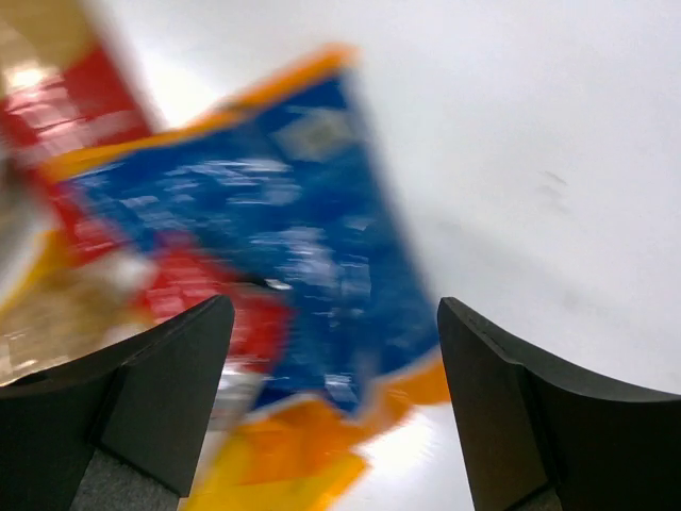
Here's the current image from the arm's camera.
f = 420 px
What depth would a depth sensor at the camera report for the smooth white worktop near x=553, y=128?
Answer:
about 31.2 centimeters
Give a pixel on the blue-orange bag, and its distance along the optical axis in cm.
Answer:
x=319, y=224, 24.5 centimeters
In the actual world, the spot at x=243, y=264 is how far from the spot at x=345, y=171?
Answer:
about 8.1 centimeters
Which of the two, the spot at x=402, y=187 or the spot at x=250, y=266, is further from the camera?
Answer:
the spot at x=402, y=187
